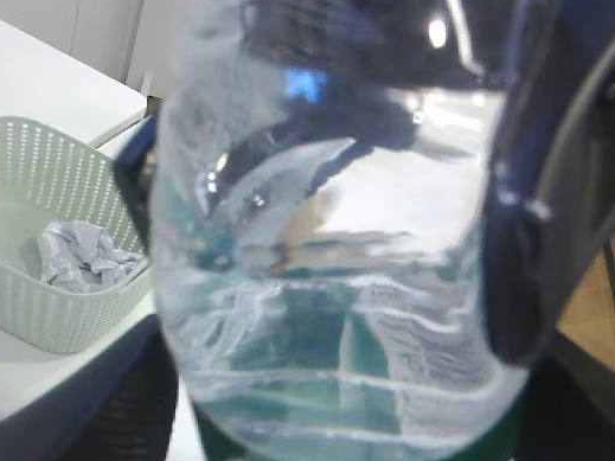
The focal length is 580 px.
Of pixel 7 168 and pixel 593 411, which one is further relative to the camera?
pixel 7 168

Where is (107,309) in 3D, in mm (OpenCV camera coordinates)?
(-154, 61, 461)

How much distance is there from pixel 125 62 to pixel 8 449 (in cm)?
206.6

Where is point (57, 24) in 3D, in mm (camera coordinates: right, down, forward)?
(-663, -549, 1560)

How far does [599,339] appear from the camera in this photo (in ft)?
6.791

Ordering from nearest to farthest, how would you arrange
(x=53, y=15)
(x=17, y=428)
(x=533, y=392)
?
1. (x=17, y=428)
2. (x=533, y=392)
3. (x=53, y=15)

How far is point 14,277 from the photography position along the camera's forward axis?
42.6 cm

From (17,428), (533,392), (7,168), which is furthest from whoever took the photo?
(7,168)

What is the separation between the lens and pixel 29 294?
43.2 cm

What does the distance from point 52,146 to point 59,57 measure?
0.319 meters

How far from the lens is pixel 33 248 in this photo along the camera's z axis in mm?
552

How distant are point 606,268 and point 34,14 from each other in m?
2.294

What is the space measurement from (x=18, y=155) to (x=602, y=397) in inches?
22.73

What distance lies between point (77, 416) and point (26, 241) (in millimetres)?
525

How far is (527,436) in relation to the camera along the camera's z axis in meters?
0.106

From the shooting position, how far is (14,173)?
1.863 feet

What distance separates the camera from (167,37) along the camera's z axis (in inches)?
75.43

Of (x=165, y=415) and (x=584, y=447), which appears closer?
(x=584, y=447)

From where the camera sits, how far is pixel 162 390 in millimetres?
113

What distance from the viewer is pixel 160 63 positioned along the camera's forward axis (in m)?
1.971

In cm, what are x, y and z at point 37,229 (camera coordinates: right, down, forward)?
(-25.7, -0.2, 56.9)

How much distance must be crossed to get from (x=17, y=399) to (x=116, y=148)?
34.8 cm

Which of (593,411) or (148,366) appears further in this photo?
(148,366)
